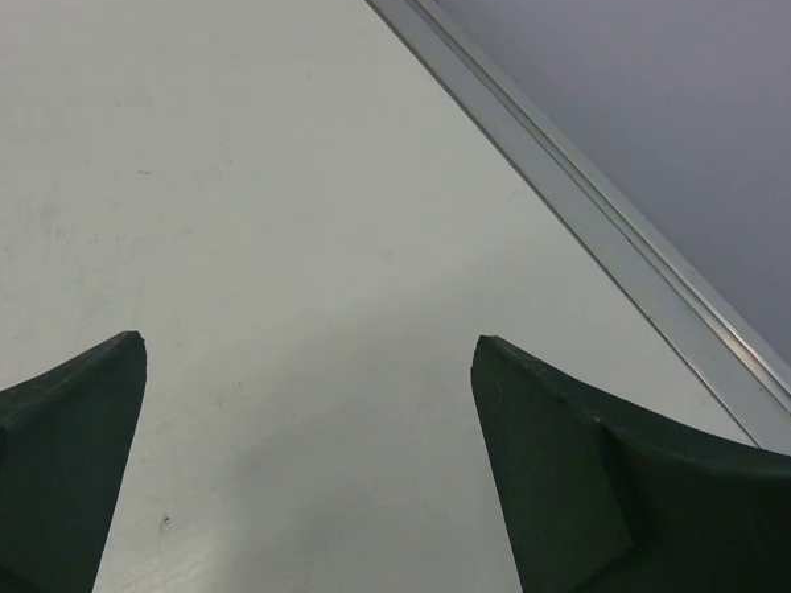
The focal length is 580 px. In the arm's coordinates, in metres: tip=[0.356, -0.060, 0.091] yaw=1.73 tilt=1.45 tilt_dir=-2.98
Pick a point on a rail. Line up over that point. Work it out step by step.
Rail: pixel (610, 230)
Spot straight below the gripper: (320, 450)
Gap right in the image ≈ 0.150 m
Gap up in the image ≈ 0.116 m
Image right, in the arm's axes = (cos(yaw), sin(yaw)) = (cos(1.73), sin(1.73)) = (-0.159, 0.987)
Image up, in the arm's axes = (-sin(yaw), cos(yaw)) = (-0.987, -0.159)
Move = gap right · image right + gap up · image up = 0.150 · (-0.159, 0.987) + 0.116 · (-0.987, -0.159) = (-0.138, 0.130) m
Target = tip + move = (0.356, -0.060) + (-0.138, 0.130) = (0.218, 0.070) m
Distance to move = √((-0.138)² + 0.130²) = 0.190 m
Lined up already (within 0.02 m)? 0.190 ≥ 0.02, so no
